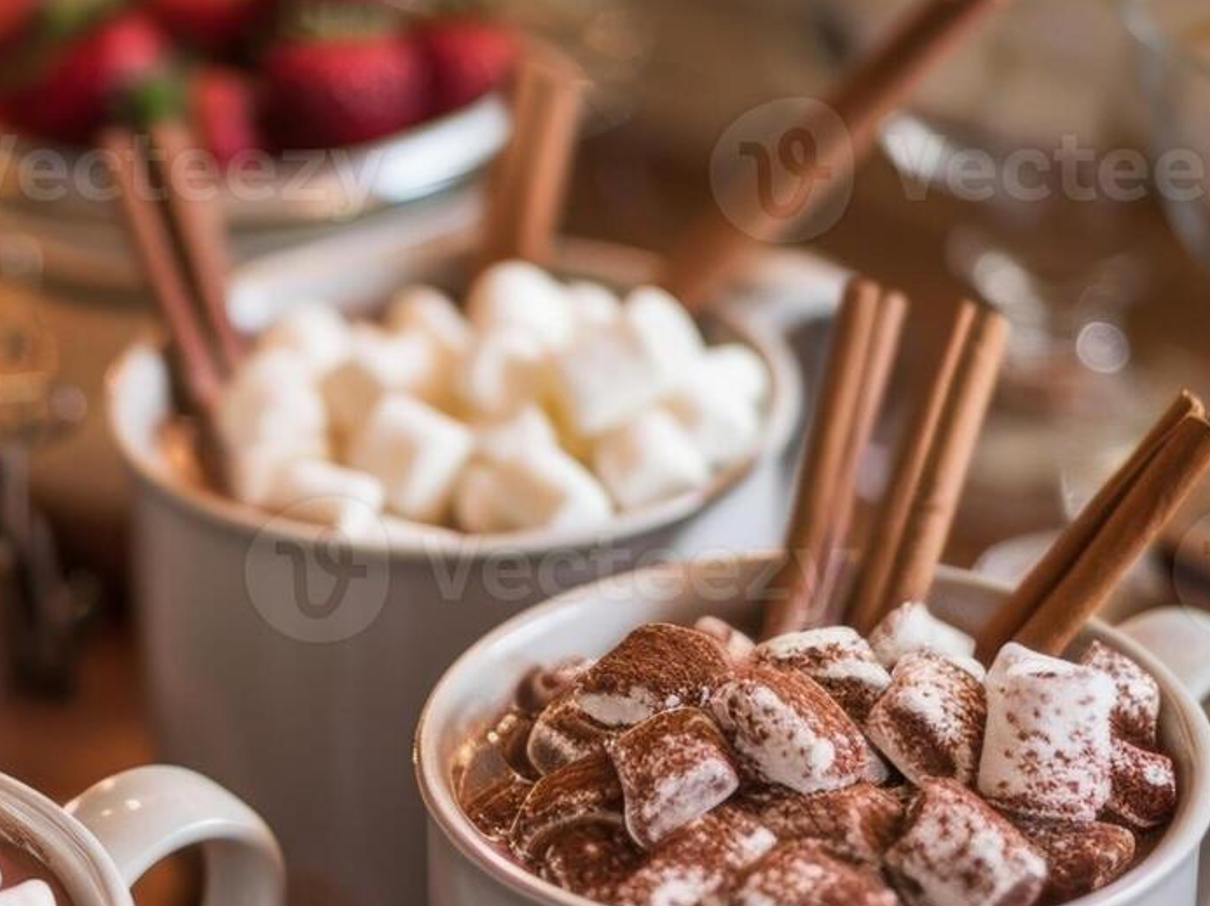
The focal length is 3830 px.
For the bowl of strawberries at (215, 61) versus the mug filled with marshmallow at (418, 515), the deeper object is the bowl of strawberries.
Of point (948, 718) and point (98, 54), the one with the larger depth is point (98, 54).
The actual distance between point (23, 302) and point (98, 54) is close to 0.046 m.
The straight-line distance between the bowl of strawberries at (215, 61) and point (948, 718) is 0.276 m.
The camera sees point (23, 302) at a depth of 0.653 m.
The segment joining the mug filled with marshmallow at (418, 515) and point (1083, 95) has a length of 0.169 m.
Looking through the camera, point (1083, 95) is about 0.632 m away.
